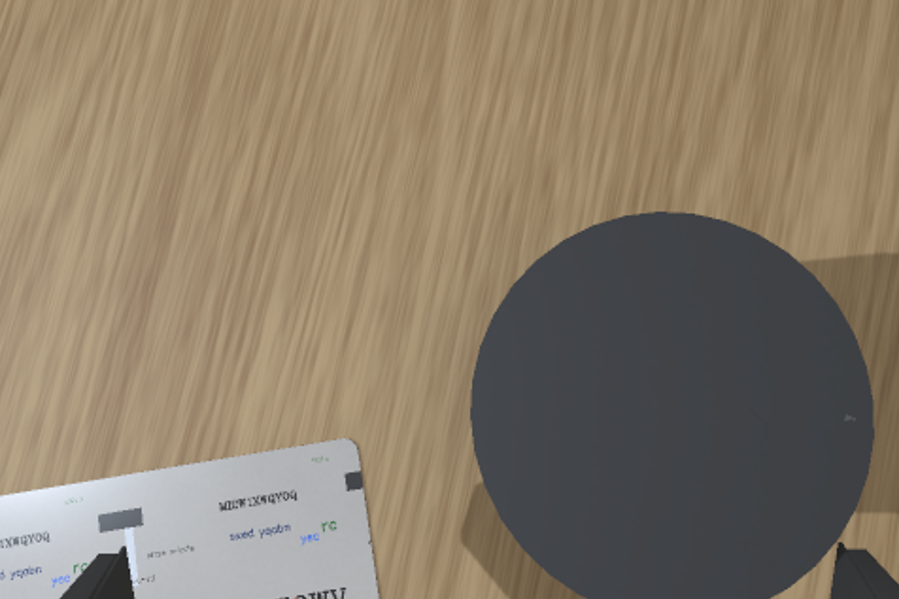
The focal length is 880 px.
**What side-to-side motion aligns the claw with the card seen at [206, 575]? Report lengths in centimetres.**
6.0 centimetres to the left

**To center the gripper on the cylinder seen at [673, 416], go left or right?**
right

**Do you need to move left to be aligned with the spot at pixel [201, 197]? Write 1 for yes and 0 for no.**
1

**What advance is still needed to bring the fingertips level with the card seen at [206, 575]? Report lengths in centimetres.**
approx. 5.9 centimetres

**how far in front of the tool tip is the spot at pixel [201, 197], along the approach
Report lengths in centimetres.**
approx. 9.9 centimetres

